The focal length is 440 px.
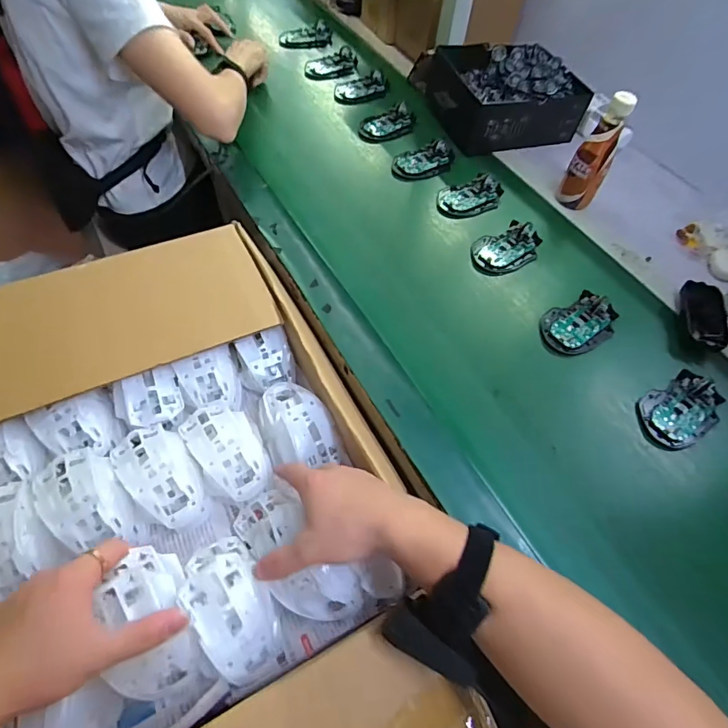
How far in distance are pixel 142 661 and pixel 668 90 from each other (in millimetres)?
1110

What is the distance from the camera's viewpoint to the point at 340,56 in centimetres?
94.2

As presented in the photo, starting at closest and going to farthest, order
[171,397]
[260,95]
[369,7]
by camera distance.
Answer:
[171,397], [260,95], [369,7]

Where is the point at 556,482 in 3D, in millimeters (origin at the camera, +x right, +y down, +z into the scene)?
(214, 132, 479)

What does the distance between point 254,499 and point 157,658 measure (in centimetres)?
15.2

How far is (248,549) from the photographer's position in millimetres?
420

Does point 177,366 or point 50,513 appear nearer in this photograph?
point 50,513

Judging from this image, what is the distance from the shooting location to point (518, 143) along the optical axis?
799mm

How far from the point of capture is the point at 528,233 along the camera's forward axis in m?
0.66

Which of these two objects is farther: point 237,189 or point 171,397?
point 237,189

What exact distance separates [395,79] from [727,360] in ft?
2.67

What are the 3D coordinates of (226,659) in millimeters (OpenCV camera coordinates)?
(-107, 231, 343)

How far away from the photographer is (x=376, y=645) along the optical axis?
1.122 ft

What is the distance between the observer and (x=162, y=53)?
603mm

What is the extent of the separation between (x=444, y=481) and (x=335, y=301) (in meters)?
0.27

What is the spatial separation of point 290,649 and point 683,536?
0.44 m

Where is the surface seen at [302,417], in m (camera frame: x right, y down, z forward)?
(-0.065, 0.057, 0.471)

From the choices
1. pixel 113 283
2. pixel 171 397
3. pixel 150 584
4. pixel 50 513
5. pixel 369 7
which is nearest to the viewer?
pixel 150 584

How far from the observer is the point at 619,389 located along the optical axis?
1.760 ft

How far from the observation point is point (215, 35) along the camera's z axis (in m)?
0.95

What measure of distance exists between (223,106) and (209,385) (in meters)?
0.41

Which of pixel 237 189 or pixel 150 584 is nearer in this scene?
pixel 150 584

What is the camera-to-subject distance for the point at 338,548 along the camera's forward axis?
33.1 cm
